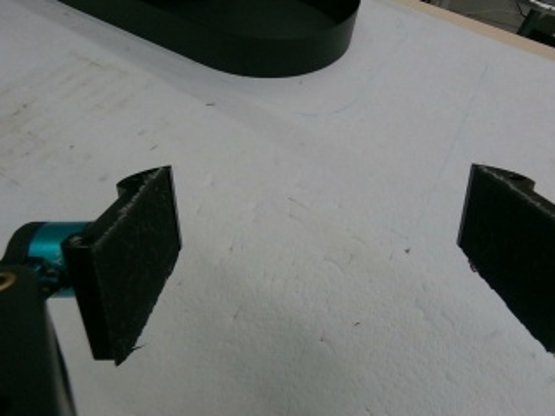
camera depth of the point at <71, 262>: 2.8 in
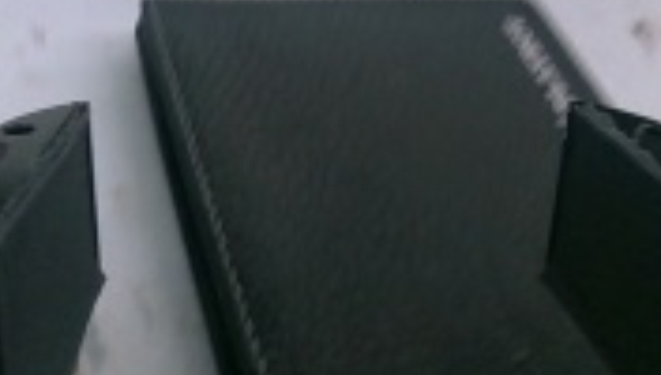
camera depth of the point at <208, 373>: 5.2 in
